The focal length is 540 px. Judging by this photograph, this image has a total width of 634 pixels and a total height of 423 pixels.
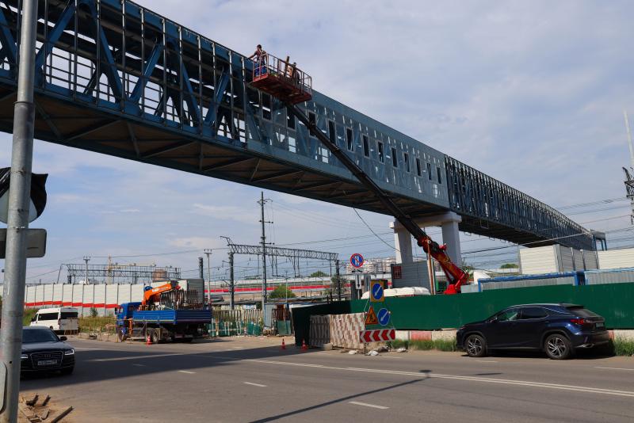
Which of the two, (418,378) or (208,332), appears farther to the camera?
(208,332)

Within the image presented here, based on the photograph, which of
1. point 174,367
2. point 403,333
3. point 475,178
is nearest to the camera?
point 174,367

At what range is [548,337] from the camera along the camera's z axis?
50.3ft

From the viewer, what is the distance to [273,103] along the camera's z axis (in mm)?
25516

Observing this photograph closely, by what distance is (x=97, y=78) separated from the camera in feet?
57.7

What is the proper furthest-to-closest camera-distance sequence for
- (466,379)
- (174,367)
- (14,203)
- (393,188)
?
(393,188), (174,367), (466,379), (14,203)

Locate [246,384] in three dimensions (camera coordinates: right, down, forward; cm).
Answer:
(-161, 397, 1227)

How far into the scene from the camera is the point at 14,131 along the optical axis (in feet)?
22.6

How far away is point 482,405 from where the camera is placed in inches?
336

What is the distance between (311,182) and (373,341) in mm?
12201

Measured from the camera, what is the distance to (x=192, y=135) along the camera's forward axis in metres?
20.7

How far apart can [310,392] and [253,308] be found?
3175 cm

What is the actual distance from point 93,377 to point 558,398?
38.2 feet

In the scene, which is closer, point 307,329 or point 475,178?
point 307,329

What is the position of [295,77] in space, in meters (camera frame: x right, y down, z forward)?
(-1.01, -6.23, 24.84)

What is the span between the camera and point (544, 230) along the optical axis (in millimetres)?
67000

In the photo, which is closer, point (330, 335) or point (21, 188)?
point (21, 188)

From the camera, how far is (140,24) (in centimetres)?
1988

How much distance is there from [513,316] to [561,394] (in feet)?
23.9

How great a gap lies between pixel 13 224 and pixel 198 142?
15.1 metres

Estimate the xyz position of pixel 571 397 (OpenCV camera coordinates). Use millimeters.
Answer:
(4255, 3104, 8945)

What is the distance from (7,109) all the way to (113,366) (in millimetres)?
9147

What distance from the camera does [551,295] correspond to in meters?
19.4
